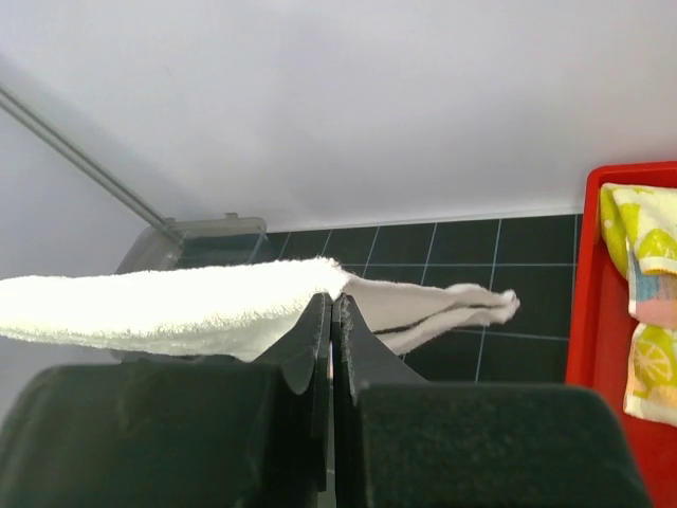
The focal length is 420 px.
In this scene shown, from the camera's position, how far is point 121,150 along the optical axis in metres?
0.83

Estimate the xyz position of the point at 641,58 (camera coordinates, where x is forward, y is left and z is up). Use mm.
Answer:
(417, -306, 198)

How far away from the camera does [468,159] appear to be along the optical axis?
59.1 cm

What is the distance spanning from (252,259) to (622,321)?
56.7 cm

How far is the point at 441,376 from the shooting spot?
0.55m

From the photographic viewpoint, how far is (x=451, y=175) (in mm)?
626

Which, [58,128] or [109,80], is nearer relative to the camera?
[109,80]

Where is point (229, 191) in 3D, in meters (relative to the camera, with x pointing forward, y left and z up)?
(0.841, 0.226, 0.127)

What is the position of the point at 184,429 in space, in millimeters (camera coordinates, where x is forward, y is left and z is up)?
(31, 12, -13)

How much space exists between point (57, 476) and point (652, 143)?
0.62 m

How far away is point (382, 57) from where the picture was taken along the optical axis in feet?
1.63

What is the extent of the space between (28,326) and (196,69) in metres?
0.50

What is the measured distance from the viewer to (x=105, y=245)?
3.057 ft

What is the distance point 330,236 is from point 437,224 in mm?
213

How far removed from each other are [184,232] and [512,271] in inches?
28.77

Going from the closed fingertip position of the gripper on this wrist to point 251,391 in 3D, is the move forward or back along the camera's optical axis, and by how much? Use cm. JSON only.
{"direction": "back", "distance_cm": 11.6}

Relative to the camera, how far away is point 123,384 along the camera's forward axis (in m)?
0.03

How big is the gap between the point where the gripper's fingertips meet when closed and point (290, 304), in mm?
29

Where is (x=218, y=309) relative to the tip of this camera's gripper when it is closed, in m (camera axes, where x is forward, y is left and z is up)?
(0.037, 0.052, -0.007)

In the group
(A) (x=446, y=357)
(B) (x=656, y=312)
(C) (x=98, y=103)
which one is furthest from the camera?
(C) (x=98, y=103)

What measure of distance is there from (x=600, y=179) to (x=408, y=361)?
344 millimetres

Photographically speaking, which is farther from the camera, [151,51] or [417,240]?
[417,240]

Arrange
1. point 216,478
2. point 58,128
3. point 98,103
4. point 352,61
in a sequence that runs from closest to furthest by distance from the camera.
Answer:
point 216,478 → point 352,61 → point 98,103 → point 58,128

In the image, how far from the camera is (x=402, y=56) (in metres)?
0.49

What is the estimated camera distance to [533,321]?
53.5 centimetres

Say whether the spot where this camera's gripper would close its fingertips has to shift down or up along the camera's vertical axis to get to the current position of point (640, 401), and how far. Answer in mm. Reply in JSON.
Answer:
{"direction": "down", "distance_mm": 133}

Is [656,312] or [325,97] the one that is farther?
[325,97]
